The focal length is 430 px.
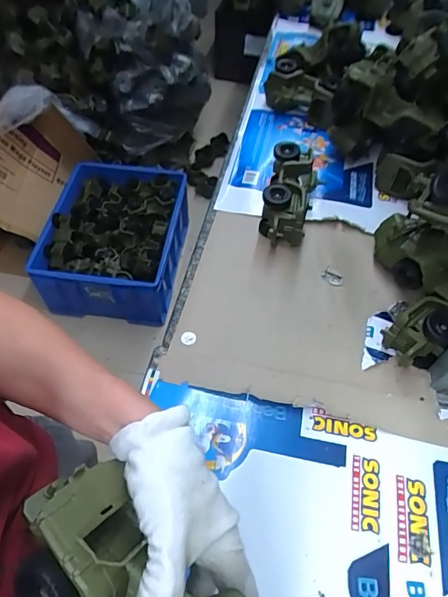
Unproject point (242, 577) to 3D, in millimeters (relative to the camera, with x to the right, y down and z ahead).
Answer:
(13, 188, 286)

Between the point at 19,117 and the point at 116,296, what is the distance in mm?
635

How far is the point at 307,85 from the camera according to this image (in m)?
0.85

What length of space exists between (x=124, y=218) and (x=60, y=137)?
0.37m

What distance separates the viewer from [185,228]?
5.317 feet

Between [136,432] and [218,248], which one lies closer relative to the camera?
[136,432]

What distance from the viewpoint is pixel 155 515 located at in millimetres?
259

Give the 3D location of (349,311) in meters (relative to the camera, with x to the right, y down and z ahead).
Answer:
(0.183, 0.019, 0.620)

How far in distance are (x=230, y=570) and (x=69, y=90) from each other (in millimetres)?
1531

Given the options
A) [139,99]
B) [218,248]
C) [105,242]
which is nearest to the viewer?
[218,248]

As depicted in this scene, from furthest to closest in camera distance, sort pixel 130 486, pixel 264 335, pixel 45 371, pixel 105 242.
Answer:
pixel 105 242
pixel 264 335
pixel 45 371
pixel 130 486

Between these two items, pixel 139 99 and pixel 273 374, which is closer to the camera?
pixel 273 374

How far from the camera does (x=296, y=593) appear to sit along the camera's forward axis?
16.56 inches

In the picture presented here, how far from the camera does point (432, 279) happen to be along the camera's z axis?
555 millimetres

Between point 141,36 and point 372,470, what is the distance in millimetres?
1440

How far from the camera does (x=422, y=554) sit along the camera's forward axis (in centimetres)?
44.1

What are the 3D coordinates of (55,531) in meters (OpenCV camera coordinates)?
(-0.098, 0.136, 0.248)

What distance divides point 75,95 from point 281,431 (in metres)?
1.35

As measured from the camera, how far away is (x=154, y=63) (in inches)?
56.85

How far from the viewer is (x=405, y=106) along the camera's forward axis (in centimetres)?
68.7

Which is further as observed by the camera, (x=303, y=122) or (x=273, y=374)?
(x=303, y=122)

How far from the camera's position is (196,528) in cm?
27.0

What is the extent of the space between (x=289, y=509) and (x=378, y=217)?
47.9 cm
